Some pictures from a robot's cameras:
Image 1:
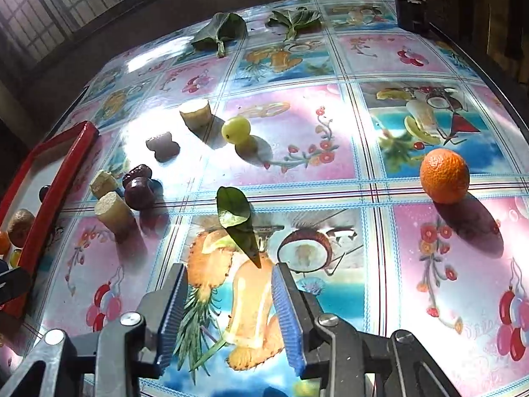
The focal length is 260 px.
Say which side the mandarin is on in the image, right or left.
right

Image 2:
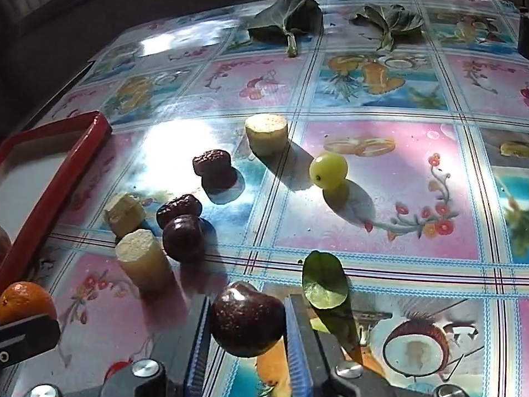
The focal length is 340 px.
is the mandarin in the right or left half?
left

